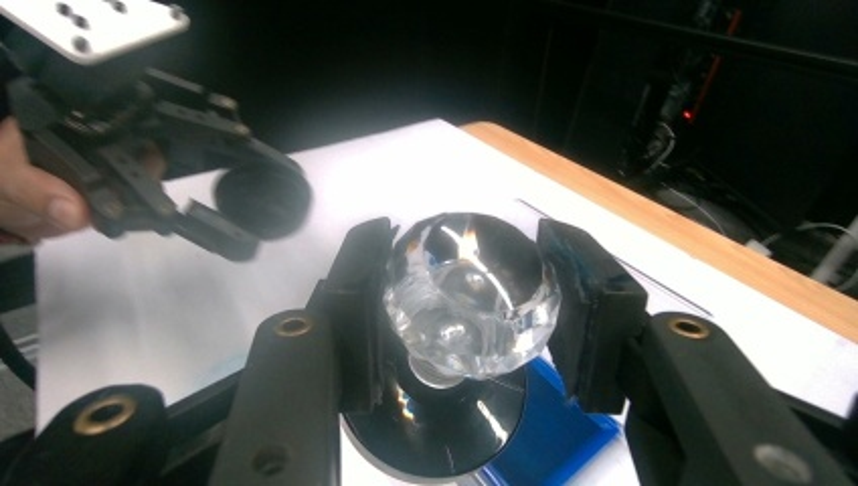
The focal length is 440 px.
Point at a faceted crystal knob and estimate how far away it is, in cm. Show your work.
Position in the image: (472, 292)
Edge pixels: (392, 321), (551, 267)
Apparent size = √((551 - 392)² + (321 - 267)²) = 168 px
Physical size ≈ 3.5 cm
Depth = focal length · physical size / apparent size = 440 · 3.5 / 168 = 9.2 cm
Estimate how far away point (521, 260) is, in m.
0.092
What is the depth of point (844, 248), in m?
1.321
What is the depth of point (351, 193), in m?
0.476
